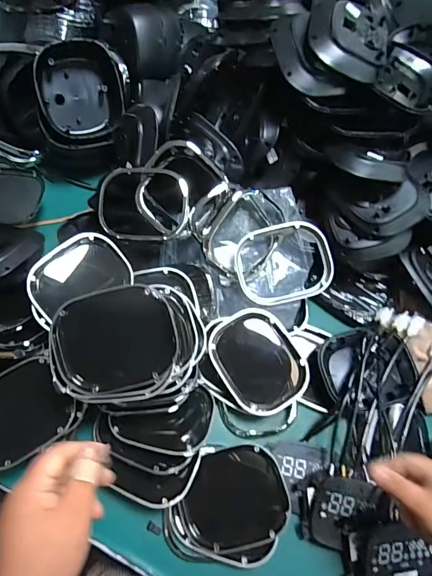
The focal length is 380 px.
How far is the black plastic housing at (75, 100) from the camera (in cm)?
67.9
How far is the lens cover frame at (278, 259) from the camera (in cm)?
58.8
